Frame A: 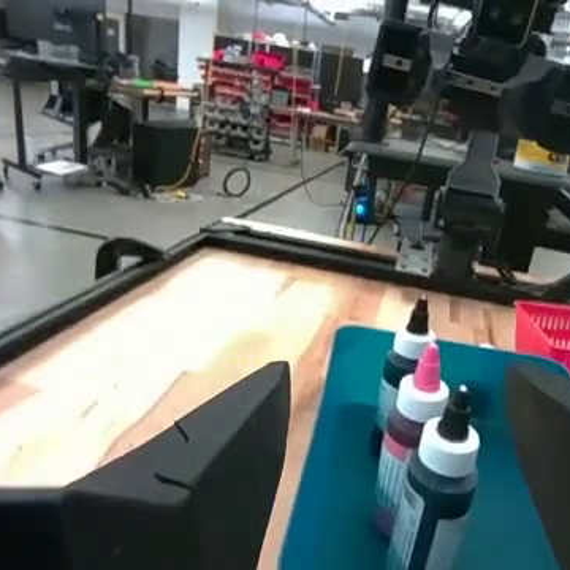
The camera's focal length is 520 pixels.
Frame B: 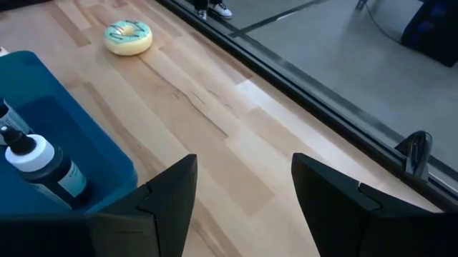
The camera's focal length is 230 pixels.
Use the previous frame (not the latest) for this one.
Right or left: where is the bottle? right
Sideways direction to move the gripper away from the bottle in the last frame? right
